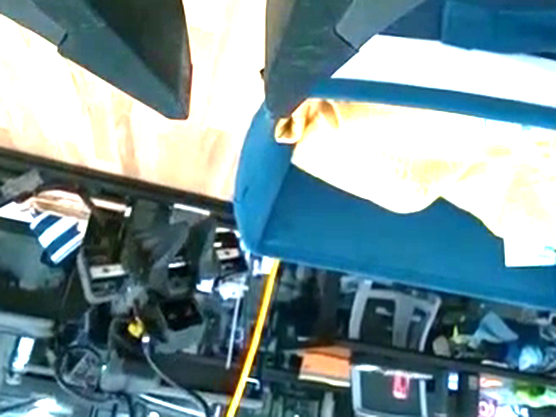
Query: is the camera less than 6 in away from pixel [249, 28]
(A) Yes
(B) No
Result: (B)
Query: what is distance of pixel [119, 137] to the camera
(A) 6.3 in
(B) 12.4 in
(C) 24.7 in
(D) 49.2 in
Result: (C)
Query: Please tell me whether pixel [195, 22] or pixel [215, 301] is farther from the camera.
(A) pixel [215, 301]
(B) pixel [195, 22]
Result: (A)
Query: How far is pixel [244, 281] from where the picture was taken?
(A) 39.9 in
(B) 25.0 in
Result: (B)
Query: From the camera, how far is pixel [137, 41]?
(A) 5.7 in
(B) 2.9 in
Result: (B)
